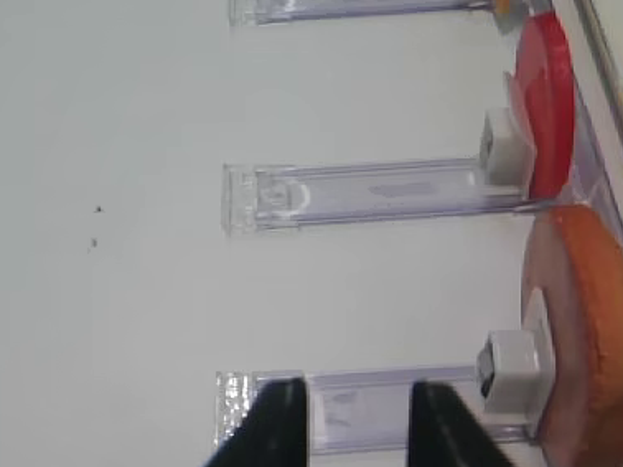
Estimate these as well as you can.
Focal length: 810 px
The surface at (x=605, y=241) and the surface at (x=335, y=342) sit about 138 millimeters from each other.
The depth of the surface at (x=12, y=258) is 412 millimeters.
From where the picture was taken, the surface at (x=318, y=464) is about 266 millimeters away.
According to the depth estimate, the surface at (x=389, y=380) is 346 millimeters from the camera.
